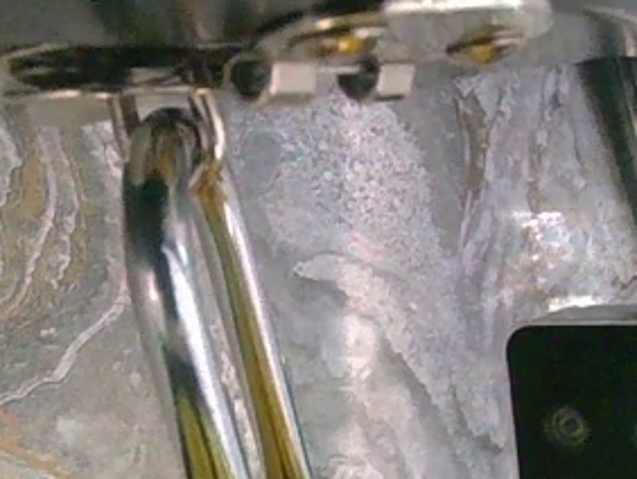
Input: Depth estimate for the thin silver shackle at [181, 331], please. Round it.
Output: about 7 centimeters
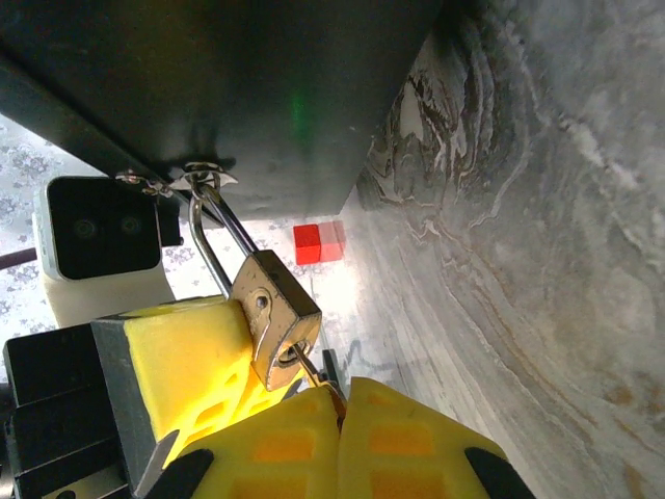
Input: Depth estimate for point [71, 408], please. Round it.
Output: about 14 centimeters
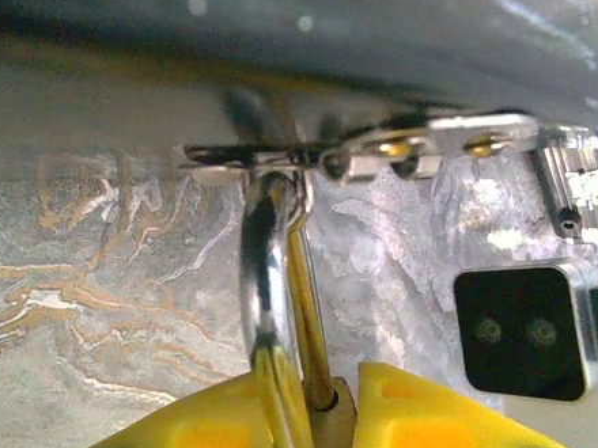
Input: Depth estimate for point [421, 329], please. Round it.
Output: about 23 centimeters
